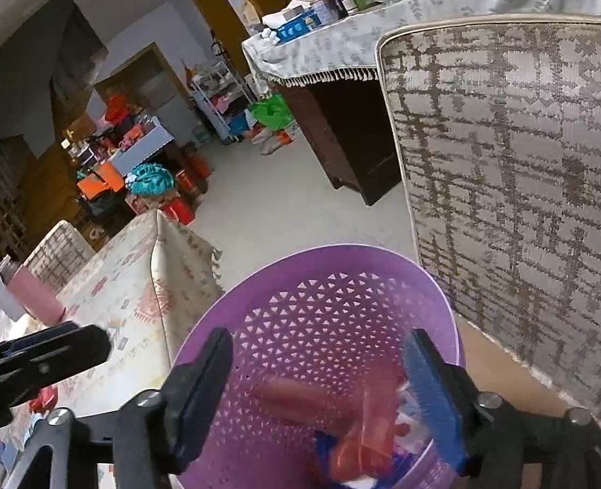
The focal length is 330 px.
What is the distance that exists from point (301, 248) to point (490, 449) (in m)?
1.651

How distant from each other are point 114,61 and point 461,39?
527.7cm

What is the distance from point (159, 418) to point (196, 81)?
4266mm

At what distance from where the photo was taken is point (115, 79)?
12.792 feet

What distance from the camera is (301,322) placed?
1.018 feet

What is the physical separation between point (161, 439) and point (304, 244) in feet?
5.403

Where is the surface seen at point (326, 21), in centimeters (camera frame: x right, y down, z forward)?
(7.7, -73.3, 91.3)

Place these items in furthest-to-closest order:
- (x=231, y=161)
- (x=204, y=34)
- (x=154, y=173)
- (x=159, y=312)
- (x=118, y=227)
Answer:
(x=204, y=34) → (x=231, y=161) → (x=118, y=227) → (x=154, y=173) → (x=159, y=312)

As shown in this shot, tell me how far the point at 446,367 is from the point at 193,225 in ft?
9.150

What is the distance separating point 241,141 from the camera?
154.39 inches

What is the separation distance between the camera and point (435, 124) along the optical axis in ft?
1.109

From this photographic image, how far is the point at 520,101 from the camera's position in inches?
8.70

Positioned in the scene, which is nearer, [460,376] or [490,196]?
[460,376]

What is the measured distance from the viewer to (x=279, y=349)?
0.310 m

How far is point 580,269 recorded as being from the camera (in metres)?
0.236

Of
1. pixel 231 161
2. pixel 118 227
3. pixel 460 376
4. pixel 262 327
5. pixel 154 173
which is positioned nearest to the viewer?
pixel 460 376

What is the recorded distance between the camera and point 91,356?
13.1 cm

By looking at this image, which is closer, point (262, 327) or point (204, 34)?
point (262, 327)

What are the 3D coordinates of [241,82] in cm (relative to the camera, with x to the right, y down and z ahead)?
(-73.9, -198.6, 369.5)

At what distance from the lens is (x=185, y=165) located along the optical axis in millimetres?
3106

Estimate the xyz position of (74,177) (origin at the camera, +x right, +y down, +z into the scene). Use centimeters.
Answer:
(-218.3, -64.0, 260.8)

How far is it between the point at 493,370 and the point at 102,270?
0.731 metres

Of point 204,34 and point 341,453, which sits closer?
point 341,453
